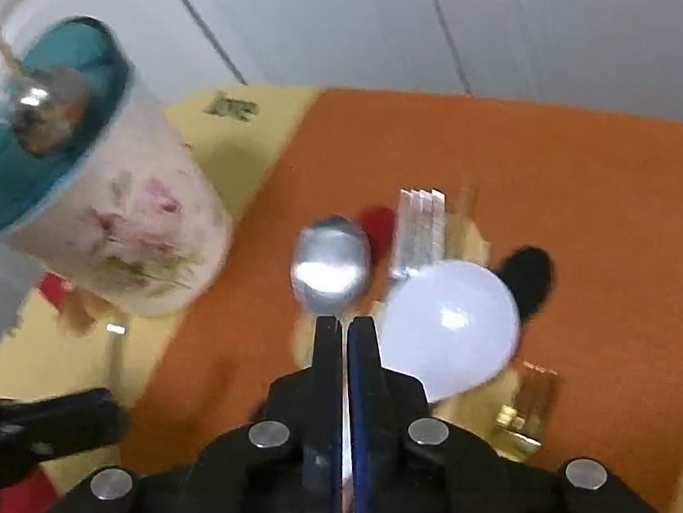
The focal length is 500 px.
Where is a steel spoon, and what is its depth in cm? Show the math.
Position in the image: (332, 263)
Endpoints: (290, 265), (370, 268)
Size in the image = √((370 − 290)² + (268 − 265)²) = 80 px
Actual size ≈ 3.9 cm
Distance = focal length × actual size ÷ size in the image = 500 × 3.9 ÷ 80 = 24.4 cm
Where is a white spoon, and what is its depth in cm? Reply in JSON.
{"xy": [450, 332], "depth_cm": 19.0}
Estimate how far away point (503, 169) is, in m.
0.242
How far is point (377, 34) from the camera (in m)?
0.665
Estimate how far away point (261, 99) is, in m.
0.373
